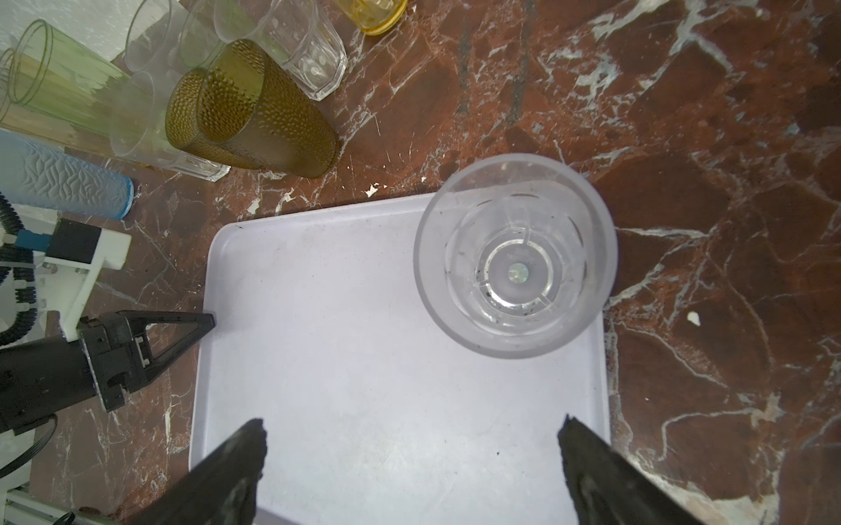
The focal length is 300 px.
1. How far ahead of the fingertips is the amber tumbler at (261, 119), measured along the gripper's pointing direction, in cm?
17.3
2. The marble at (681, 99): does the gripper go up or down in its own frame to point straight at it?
up
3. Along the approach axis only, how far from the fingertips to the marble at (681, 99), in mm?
146
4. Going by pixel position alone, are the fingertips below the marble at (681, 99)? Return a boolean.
true
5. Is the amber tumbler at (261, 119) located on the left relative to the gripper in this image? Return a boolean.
true
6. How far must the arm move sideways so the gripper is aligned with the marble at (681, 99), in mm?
right: 173
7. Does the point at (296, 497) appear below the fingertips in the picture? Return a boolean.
true
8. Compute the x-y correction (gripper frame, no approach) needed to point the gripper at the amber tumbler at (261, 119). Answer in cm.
left: 10.3 and up: 7.9
